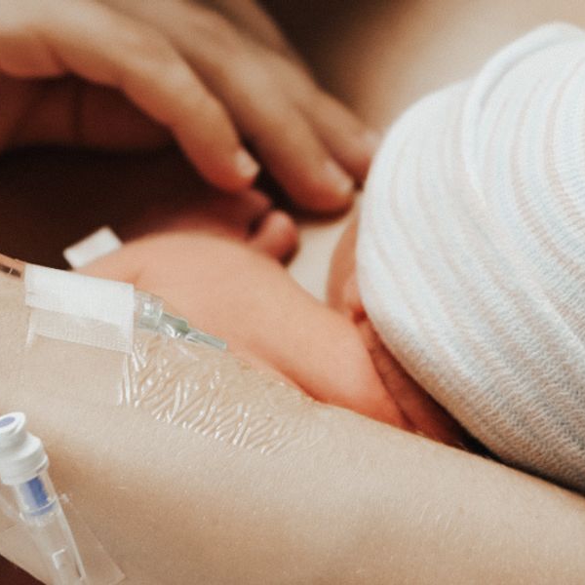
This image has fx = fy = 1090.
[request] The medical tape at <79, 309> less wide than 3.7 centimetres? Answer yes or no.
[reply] Yes.
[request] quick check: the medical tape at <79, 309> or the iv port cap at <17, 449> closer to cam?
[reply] iv port cap
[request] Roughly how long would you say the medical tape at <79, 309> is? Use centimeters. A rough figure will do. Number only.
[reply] 3
